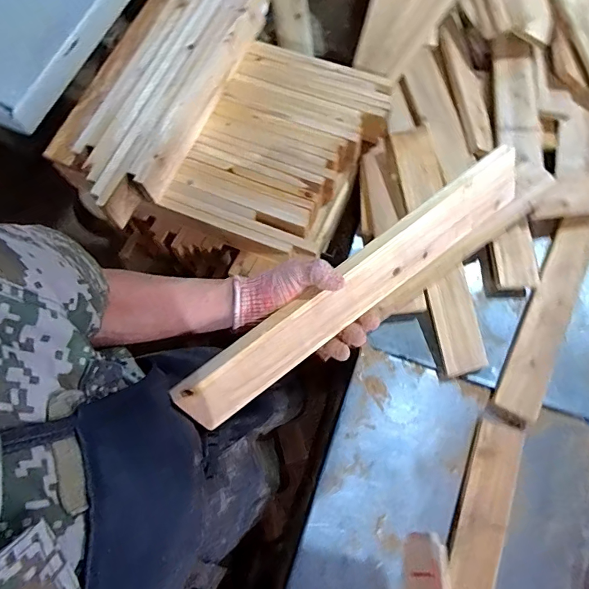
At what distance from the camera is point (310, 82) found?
0.856m

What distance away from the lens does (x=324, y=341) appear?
517 mm

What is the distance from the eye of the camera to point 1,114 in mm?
731

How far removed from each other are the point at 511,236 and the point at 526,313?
0.513ft

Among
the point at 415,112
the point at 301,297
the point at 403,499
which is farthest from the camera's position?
the point at 415,112

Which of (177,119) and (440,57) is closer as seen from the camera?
(177,119)

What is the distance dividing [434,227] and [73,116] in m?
0.732

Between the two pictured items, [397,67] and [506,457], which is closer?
[506,457]

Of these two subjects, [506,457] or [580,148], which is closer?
[506,457]

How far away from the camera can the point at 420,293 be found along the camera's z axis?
81.2cm

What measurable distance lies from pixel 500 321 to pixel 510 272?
3.90 inches

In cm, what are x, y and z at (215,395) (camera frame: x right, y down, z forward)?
(-8.8, 11.3, 46.9)

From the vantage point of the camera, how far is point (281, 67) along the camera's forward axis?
0.875 metres

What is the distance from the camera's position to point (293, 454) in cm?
137.5

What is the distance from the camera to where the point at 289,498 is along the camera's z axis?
129.1 cm

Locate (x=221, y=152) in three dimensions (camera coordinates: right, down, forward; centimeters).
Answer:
(-14.2, -27.5, 81.3)

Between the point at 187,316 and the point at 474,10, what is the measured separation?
3.029 ft

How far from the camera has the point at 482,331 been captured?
83.2 cm

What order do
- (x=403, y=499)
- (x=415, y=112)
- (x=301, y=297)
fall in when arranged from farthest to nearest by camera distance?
(x=415, y=112)
(x=403, y=499)
(x=301, y=297)

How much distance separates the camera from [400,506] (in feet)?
2.417

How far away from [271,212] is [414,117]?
38.0 centimetres

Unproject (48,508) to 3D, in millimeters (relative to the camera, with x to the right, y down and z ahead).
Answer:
(-130, 114, 222)

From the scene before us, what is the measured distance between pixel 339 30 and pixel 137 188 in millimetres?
711
